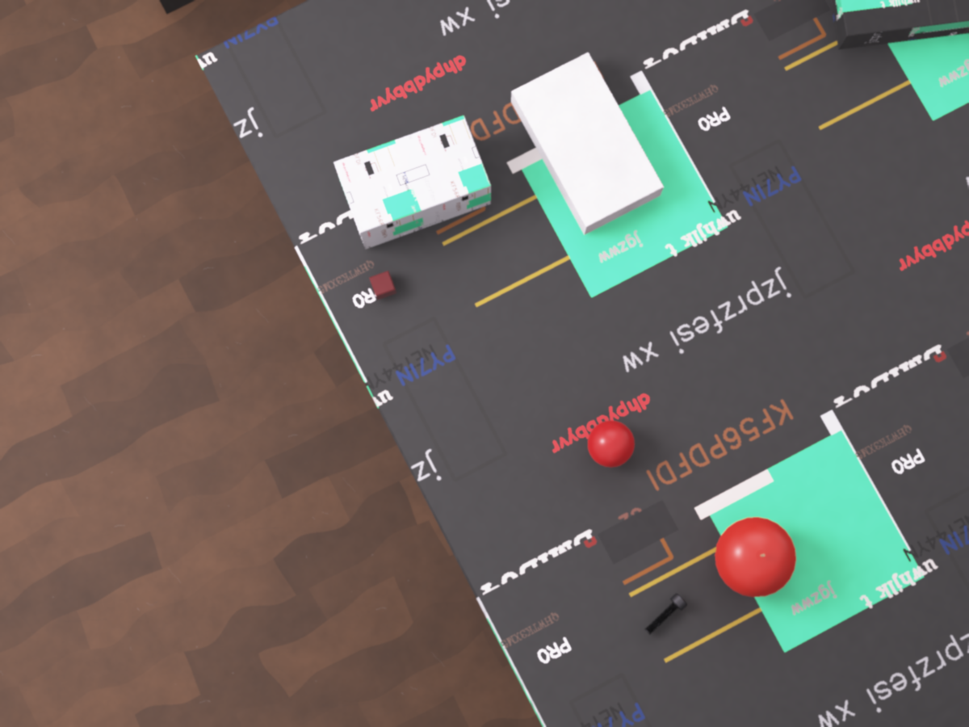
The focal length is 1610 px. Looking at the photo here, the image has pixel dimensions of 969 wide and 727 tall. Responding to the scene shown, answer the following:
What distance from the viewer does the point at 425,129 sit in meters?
1.474

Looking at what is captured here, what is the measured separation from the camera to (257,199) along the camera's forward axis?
2.180 metres

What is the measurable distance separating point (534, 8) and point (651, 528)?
515 millimetres

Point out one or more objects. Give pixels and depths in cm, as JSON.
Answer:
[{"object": "cube", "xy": [383, 285], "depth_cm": 150.0}]

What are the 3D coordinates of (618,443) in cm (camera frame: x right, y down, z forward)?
(12.1, 7.3, 145.4)

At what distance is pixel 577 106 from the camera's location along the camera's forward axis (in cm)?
151.2

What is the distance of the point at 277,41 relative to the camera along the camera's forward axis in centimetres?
155.8

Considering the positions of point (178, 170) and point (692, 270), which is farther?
point (178, 170)

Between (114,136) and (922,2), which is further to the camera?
(114,136)

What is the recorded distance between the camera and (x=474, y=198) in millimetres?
1489

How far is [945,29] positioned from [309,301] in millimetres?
948

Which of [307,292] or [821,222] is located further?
[307,292]

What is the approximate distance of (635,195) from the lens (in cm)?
149.9

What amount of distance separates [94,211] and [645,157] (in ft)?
3.137

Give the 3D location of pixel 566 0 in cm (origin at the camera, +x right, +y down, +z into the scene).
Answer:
(8.0, -35.3, 156.4)

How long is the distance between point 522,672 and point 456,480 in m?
0.185

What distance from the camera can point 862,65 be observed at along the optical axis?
1.553 meters

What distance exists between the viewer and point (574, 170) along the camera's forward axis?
4.930 feet
